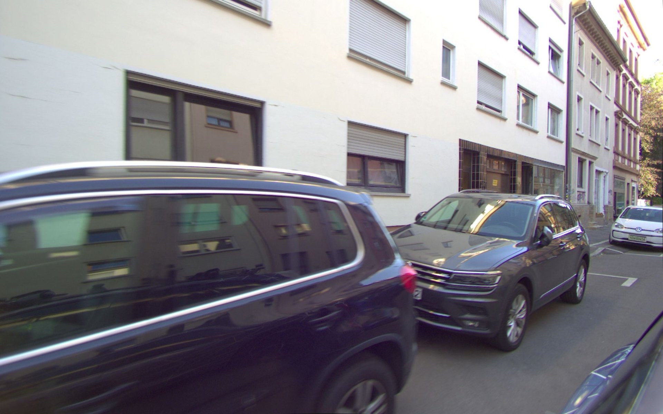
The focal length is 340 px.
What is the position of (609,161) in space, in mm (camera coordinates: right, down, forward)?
(18178, -2577, 22048)

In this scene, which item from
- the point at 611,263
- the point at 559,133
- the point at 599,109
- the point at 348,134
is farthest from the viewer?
the point at 599,109

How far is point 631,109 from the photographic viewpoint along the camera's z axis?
26.6m

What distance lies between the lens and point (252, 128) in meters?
5.92

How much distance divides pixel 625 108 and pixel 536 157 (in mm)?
18332

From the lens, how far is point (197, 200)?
146cm

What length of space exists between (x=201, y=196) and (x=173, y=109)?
416 centimetres

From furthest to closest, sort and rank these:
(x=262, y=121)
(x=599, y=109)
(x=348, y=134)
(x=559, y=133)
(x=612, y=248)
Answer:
1. (x=599, y=109)
2. (x=559, y=133)
3. (x=612, y=248)
4. (x=348, y=134)
5. (x=262, y=121)

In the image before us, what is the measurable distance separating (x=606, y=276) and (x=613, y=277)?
12cm

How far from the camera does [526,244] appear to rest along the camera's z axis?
12.7 feet

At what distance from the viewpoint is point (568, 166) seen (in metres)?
16.4

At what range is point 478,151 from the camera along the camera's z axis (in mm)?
10918

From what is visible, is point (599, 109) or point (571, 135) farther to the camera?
point (599, 109)

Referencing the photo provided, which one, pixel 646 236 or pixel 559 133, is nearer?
pixel 646 236

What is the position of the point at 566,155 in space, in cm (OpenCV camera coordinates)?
(1132, -217, 1622)

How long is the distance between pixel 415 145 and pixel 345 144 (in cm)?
240

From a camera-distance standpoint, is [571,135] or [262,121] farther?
[571,135]

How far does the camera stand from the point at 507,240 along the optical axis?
153 inches

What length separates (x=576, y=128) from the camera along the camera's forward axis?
17.3 meters

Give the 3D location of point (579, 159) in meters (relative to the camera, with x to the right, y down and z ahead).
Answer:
(12.96, -2.16, 17.60)

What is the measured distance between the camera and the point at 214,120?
28.6 ft

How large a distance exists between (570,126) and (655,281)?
39.9 ft

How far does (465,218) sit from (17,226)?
5.76 metres
